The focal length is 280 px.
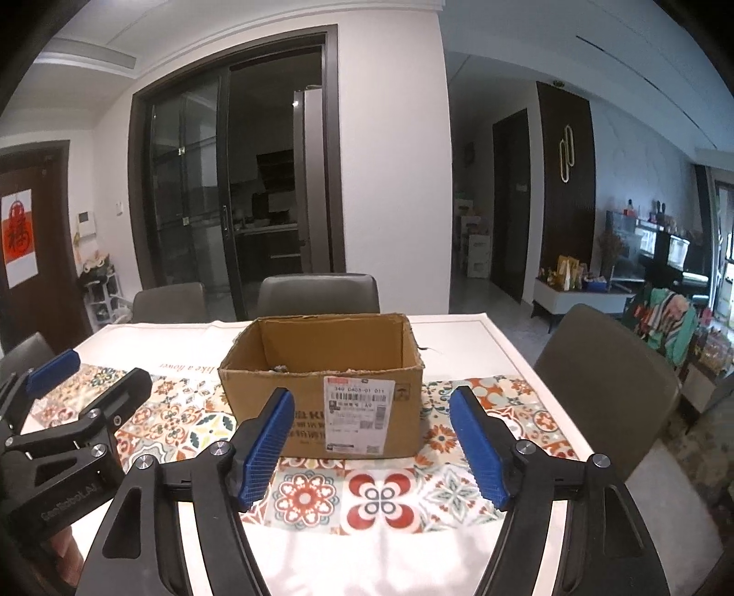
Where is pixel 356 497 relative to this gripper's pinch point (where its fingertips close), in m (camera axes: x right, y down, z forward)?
(-0.018, 0.181, 0.159)

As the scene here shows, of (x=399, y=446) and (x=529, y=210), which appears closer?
(x=399, y=446)

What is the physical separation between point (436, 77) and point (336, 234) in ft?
3.52

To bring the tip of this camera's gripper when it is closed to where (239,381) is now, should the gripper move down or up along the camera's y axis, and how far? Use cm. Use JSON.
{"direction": "down", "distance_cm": 3.6}

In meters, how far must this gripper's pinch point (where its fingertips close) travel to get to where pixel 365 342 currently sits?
0.30

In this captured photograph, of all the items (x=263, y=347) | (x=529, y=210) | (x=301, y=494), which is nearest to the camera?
(x=301, y=494)

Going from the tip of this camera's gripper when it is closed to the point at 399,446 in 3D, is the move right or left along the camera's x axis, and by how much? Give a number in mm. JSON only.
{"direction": "right", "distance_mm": 35}

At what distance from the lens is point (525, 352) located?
1.86 metres

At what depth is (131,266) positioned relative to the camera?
1.51 meters

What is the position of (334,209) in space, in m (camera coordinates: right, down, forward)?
(-0.194, -0.565, 1.424)

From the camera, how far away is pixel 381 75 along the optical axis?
109.8 cm

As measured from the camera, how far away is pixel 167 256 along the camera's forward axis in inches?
63.98

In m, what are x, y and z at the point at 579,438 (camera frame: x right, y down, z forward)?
(0.317, 0.186, 0.315)

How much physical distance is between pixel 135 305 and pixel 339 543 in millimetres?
1063

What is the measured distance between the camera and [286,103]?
247.7 centimetres

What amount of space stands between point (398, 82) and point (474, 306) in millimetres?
2137

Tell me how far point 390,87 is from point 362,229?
2.703ft

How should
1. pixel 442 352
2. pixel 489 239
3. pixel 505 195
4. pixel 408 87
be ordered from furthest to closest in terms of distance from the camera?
pixel 489 239 → pixel 505 195 → pixel 408 87 → pixel 442 352

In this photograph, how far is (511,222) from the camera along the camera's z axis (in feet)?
9.16

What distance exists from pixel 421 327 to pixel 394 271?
880mm

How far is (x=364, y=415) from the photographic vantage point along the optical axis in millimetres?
304

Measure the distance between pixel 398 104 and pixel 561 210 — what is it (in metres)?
1.80

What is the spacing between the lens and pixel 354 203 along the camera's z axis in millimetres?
1399

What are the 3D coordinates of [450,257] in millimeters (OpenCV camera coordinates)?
(438, -323, 1507)

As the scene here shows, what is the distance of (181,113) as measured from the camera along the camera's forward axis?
120.1 cm

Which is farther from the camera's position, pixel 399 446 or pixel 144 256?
pixel 144 256

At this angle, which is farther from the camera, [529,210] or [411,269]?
[529,210]
